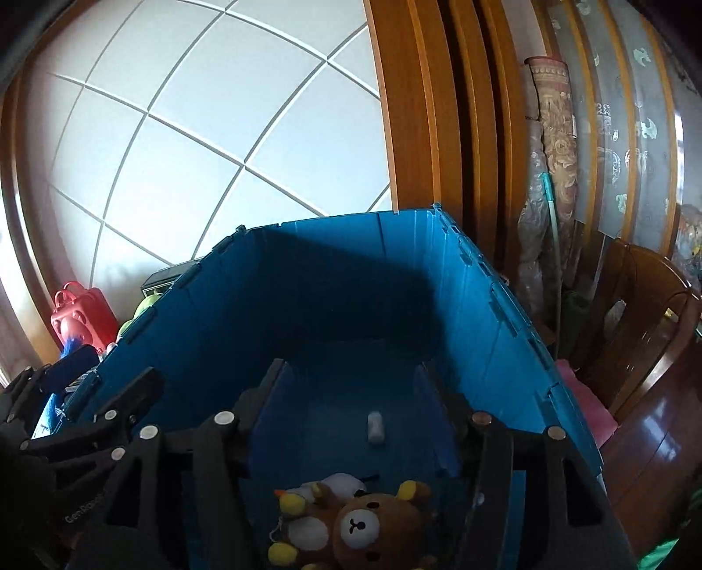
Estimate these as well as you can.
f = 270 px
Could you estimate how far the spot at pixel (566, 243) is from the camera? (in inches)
33.2 in
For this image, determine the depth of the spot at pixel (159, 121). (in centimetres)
54.8 cm
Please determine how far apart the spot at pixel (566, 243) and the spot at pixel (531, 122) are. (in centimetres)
51.3 cm
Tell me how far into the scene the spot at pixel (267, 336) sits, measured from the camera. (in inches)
21.3 in
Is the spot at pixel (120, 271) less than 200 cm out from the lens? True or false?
true
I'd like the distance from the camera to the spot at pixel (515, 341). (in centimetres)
16.7 cm
